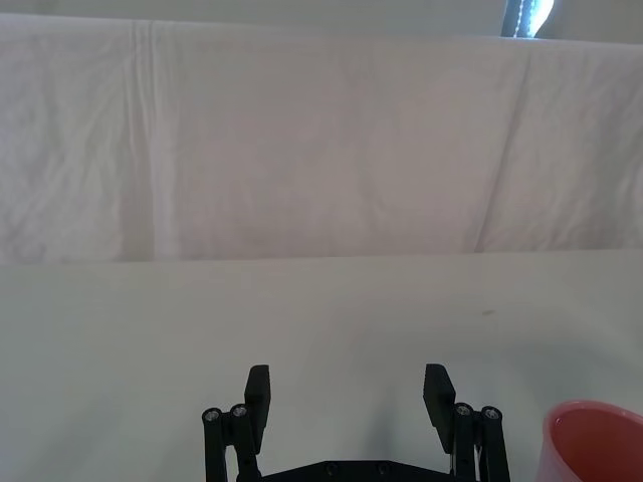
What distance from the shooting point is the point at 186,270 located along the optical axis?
537mm

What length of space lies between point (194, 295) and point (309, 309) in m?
0.143

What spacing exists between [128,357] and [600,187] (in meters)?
0.723

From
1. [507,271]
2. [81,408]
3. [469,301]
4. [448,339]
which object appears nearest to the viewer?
[81,408]

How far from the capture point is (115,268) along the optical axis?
538mm

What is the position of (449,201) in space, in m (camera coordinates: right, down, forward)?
(0.194, -0.062, 0.621)

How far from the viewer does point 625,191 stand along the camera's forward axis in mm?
658

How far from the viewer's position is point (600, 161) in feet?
2.055

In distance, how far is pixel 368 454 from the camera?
29.5 centimetres

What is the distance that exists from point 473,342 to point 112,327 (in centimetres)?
38.0

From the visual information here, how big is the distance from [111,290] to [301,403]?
0.977 ft

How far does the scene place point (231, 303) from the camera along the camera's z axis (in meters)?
0.465

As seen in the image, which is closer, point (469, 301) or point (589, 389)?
point (589, 389)

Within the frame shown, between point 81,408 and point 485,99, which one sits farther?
point 485,99

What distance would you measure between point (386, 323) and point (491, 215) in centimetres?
31.8

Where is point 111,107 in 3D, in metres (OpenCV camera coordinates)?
(-0.271, -0.169, 0.502)

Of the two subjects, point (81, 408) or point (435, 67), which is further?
point (435, 67)

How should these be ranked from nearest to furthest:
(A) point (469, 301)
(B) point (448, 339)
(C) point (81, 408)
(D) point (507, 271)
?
1. (C) point (81, 408)
2. (B) point (448, 339)
3. (A) point (469, 301)
4. (D) point (507, 271)

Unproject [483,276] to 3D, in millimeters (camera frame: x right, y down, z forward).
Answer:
(216, 48, 542)

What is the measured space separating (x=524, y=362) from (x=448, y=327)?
0.261ft

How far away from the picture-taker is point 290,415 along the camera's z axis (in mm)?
323

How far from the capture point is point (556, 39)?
576mm

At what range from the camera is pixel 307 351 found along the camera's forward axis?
39.2cm
